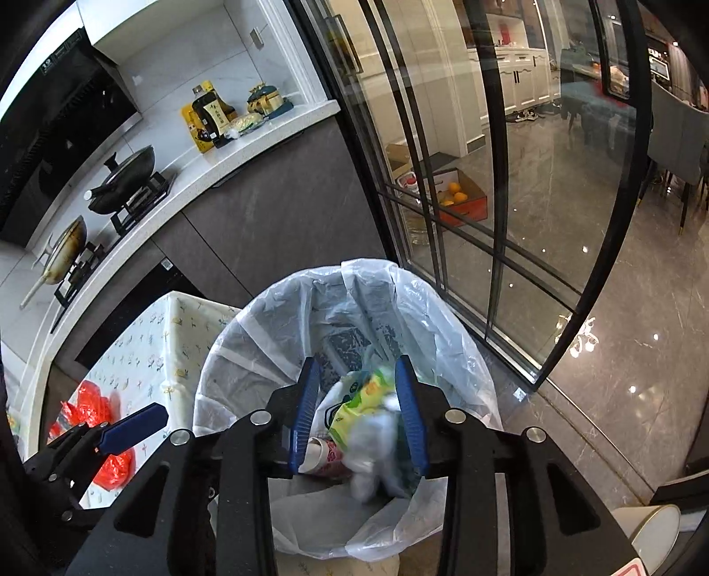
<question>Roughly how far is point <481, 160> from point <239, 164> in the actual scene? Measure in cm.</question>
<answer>58.1</answer>
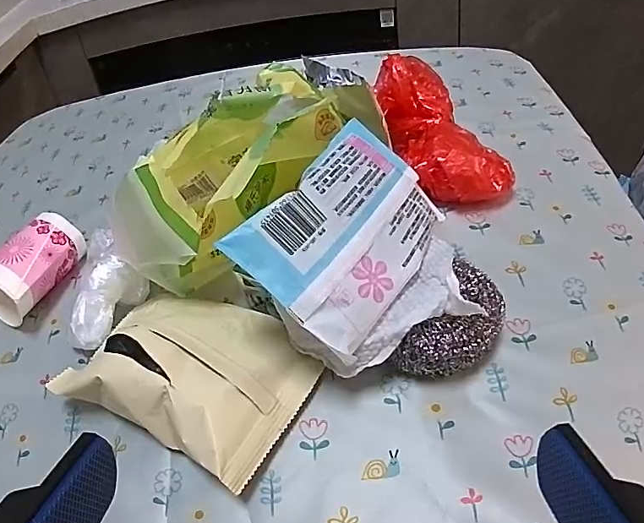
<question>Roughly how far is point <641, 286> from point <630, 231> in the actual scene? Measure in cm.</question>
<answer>5.5</answer>
